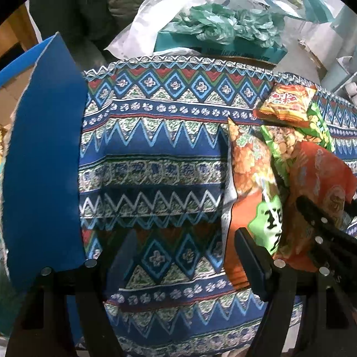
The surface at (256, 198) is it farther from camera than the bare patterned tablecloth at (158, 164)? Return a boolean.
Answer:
False
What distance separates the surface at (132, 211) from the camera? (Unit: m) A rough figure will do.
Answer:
0.15 m
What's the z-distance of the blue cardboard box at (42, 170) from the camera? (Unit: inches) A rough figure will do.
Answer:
4 in
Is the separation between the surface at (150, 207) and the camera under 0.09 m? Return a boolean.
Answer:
False
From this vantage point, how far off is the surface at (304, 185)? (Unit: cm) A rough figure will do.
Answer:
14 cm
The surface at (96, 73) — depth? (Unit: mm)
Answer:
199 mm
